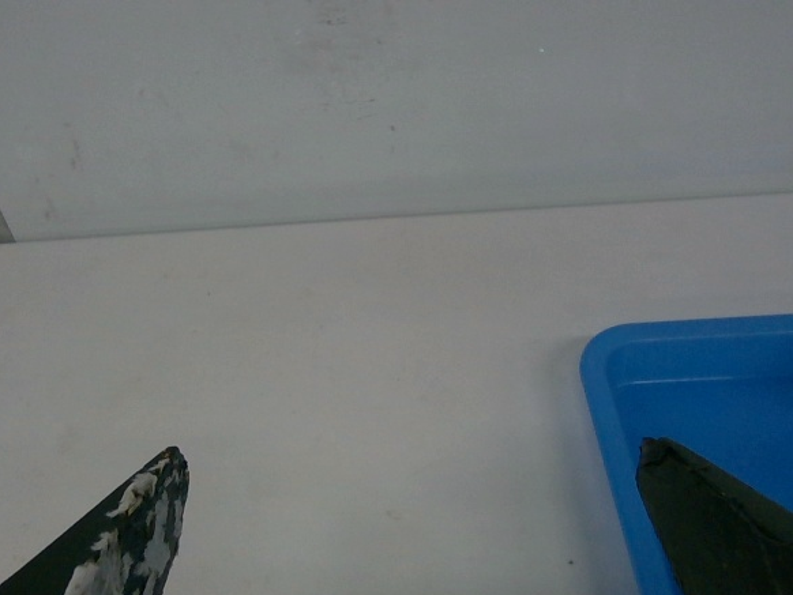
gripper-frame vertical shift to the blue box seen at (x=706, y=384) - down by 4.4in
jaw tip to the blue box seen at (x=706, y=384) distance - 11.2in
